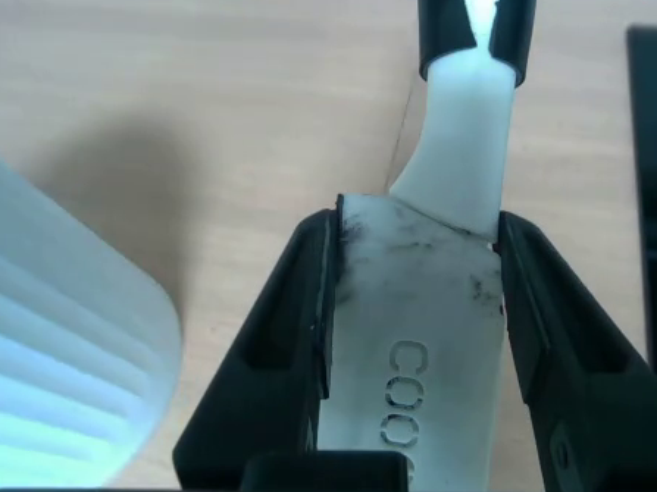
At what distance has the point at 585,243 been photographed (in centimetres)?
35.0

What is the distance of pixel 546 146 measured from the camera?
1.160ft

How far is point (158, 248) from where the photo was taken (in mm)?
427

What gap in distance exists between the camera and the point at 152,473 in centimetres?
33.5

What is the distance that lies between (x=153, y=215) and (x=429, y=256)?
35.5 cm

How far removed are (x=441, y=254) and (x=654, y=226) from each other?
0.305m

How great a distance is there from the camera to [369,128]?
394mm

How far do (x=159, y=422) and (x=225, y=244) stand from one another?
5.58 inches

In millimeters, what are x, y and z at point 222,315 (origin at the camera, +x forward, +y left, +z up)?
(392, 81, -54)

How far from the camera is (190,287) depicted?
408 mm

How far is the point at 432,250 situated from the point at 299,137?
0.989ft

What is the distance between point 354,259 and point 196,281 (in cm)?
30.6

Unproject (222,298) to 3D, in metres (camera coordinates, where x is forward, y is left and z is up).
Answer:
(0.396, 0.082, -0.042)

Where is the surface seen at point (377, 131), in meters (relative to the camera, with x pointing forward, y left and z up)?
(0.393, -0.041, 0.095)

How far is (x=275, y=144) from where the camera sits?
0.414m

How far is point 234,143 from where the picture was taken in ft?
1.373

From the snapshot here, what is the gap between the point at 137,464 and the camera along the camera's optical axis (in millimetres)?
337

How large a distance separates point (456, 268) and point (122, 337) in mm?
226
